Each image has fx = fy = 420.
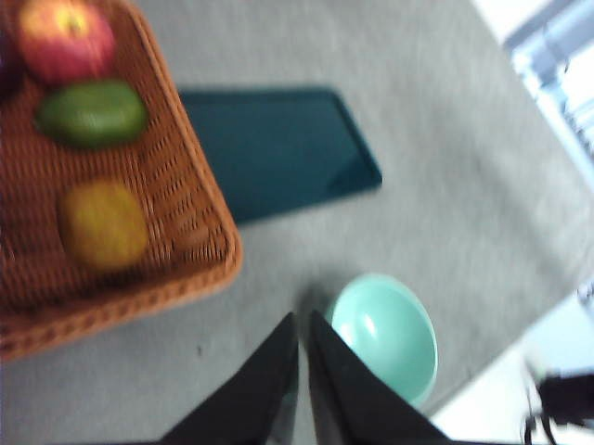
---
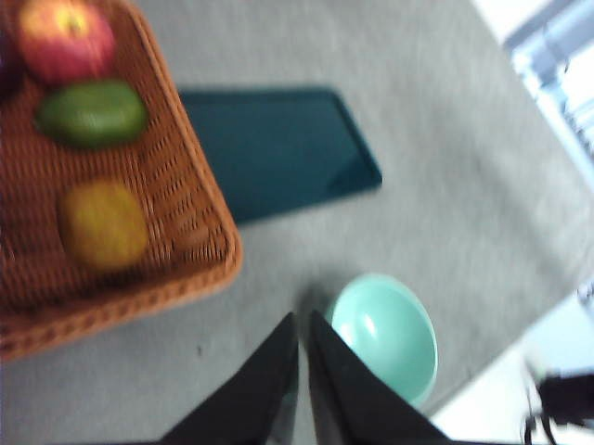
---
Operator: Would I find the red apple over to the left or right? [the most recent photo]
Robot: left
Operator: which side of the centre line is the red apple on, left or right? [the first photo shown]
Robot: left
